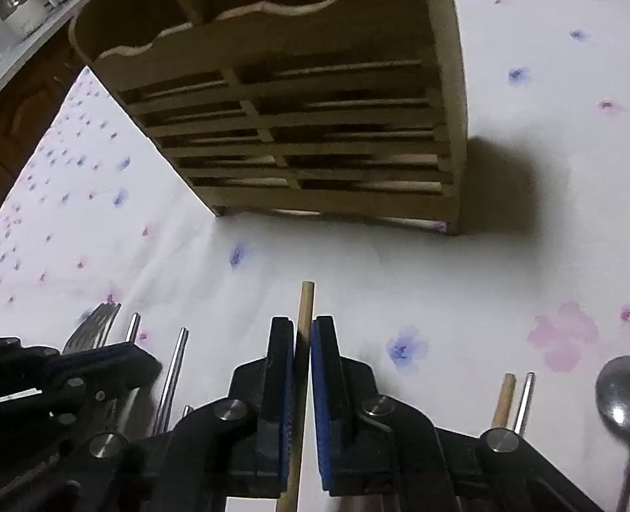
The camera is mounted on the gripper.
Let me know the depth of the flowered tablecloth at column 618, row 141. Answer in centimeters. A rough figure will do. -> The camera is 16 cm from the flowered tablecloth at column 618, row 141.
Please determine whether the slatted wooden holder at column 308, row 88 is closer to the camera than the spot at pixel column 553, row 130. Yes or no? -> yes
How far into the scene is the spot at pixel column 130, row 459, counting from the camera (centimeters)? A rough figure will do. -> Maybe 7 cm.
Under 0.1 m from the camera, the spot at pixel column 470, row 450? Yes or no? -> yes
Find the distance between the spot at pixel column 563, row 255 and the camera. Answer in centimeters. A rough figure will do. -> 15 cm from the camera.
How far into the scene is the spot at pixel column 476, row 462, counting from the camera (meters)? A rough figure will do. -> Roughly 0.07 m from the viewpoint.
